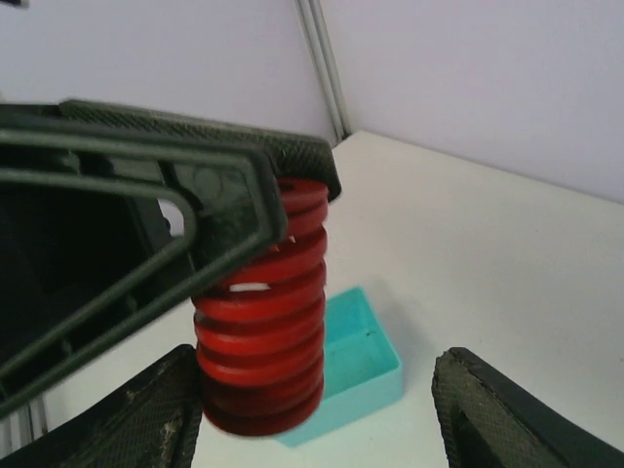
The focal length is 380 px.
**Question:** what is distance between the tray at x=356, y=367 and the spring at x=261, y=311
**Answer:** About 37.3 centimeters.

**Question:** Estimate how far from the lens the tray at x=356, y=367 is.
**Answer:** Maybe 42.1 centimeters.

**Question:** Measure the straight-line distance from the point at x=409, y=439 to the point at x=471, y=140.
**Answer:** About 43.3 centimeters.

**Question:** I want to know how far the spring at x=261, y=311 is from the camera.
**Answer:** Depth: 7.6 centimeters.

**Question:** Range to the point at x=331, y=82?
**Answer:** Roughly 75.7 centimeters.

